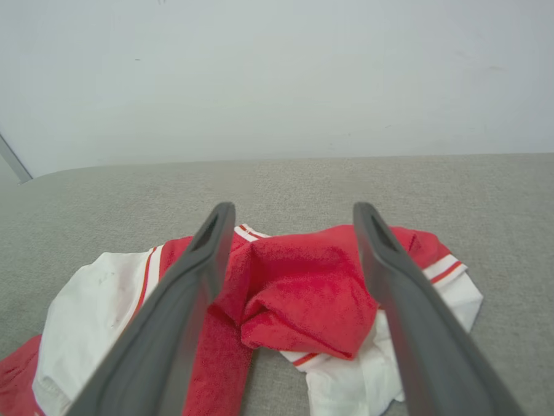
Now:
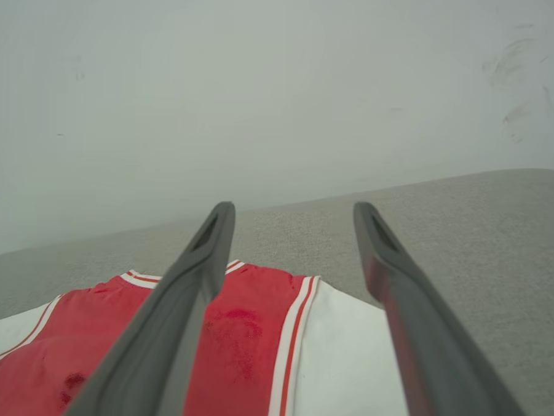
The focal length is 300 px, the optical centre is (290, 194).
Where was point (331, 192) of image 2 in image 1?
[400, 153]
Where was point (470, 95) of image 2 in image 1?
out of view
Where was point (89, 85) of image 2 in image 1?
[171, 10]
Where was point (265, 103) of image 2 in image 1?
[349, 45]
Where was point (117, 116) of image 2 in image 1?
[195, 45]
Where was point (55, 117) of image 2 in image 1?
[135, 41]
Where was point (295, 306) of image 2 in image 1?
hidden
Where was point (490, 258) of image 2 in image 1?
out of view
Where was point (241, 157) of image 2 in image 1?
[312, 102]
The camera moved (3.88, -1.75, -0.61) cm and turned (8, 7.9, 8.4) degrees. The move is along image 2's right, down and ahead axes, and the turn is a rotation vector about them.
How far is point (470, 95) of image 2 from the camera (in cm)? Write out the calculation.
In image 1: out of view, so can't triangulate
Depth ~ 50.4 cm
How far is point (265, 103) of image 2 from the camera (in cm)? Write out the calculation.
In image 1: (349, 45)
Lens distortion: small
With the camera's turn undone = (349, 45) rotated by (-8, -7.9, -8.4) degrees = (287, 92)
Parallax in x = 287 - 265 = 22 px
Pixels from centre = 287 - 290 = -3 px
Depth = (focal length * move right - pixels from centre * move ahead) / parallax = (300 * 3.88 - (-3) * (-0.61)) / 22 = (1164 - 1.83) / 22 = 1162.17 / 22 = 52.8 cm
